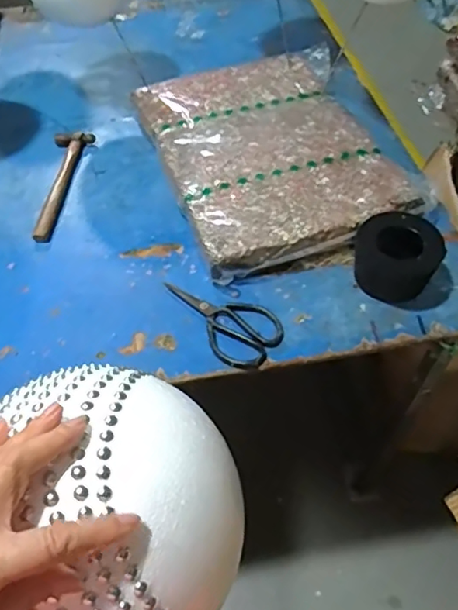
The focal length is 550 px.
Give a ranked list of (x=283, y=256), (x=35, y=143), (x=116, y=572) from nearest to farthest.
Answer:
1. (x=116, y=572)
2. (x=283, y=256)
3. (x=35, y=143)

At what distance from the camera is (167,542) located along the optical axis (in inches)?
11.73

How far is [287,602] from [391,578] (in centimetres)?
23.7

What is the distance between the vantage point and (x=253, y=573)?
1297 mm

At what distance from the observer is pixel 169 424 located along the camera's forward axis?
33.4 centimetres

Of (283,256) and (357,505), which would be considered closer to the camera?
(283,256)

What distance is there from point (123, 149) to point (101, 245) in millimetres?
269

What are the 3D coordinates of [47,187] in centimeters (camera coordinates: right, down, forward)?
(-32.8, -21.4, 98.6)

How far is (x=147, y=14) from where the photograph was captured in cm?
146.5

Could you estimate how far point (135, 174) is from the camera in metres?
1.011

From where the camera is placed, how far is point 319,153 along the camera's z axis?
941 mm

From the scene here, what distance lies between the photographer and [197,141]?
0.984 meters

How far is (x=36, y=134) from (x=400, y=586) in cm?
123.7

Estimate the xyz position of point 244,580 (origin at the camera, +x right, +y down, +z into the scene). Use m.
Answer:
(0.036, 0.634, 1.294)

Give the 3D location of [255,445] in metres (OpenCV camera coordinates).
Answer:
(0.063, 0.331, 1.320)

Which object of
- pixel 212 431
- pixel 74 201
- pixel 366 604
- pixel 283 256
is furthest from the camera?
pixel 366 604

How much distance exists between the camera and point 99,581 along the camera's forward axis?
282 millimetres

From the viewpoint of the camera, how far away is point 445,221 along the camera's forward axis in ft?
2.983

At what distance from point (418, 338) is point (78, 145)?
717 mm

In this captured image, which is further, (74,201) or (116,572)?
(74,201)

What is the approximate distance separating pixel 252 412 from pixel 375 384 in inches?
11.52

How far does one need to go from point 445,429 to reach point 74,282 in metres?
0.890

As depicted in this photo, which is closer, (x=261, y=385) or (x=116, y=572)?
(x=116, y=572)
